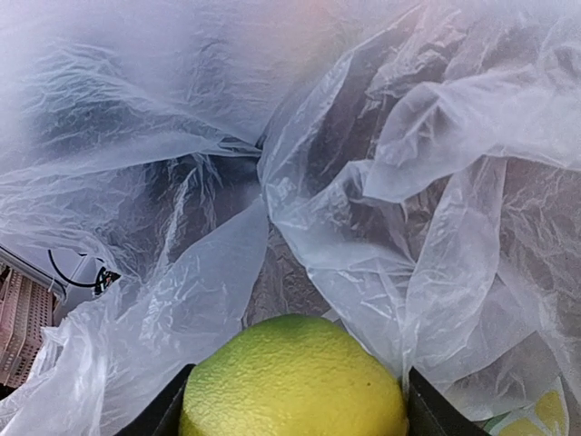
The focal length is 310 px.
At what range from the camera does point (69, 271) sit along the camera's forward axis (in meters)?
0.665

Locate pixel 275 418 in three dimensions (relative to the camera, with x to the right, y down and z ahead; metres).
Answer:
(-0.004, 0.044, 0.057)

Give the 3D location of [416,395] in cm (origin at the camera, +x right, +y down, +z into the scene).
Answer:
(3.3, 4.9, 7.0)

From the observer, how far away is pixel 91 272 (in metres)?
0.616

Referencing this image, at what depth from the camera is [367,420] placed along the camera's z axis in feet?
0.200

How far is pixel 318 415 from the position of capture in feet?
0.190

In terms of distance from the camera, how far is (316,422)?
0.187 feet

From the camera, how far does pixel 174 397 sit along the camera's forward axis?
69 millimetres

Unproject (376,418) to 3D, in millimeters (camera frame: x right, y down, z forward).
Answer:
(20, 49, 62)

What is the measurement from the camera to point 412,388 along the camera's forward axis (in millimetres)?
73

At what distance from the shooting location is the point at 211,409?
0.203 feet

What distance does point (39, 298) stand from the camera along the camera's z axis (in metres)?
0.629
